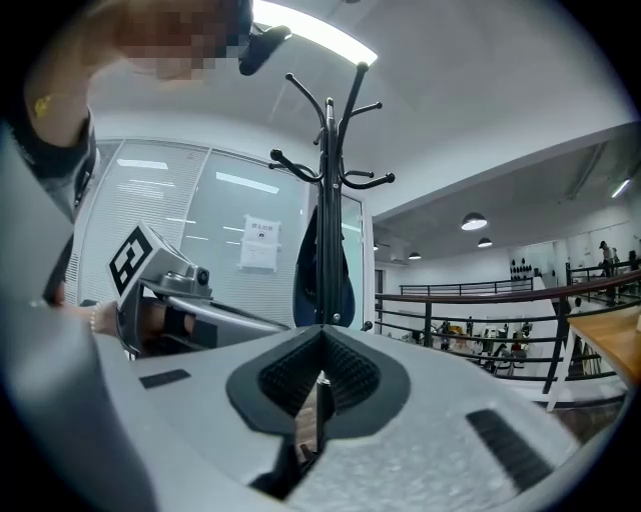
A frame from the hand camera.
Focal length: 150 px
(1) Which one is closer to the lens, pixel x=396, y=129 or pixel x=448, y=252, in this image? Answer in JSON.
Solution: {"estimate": "pixel x=396, y=129"}
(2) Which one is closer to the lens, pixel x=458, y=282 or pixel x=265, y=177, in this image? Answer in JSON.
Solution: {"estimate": "pixel x=265, y=177"}
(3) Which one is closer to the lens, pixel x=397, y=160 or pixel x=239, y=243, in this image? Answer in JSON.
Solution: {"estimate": "pixel x=239, y=243"}
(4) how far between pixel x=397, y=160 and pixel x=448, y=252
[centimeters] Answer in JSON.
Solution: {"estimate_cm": 465}
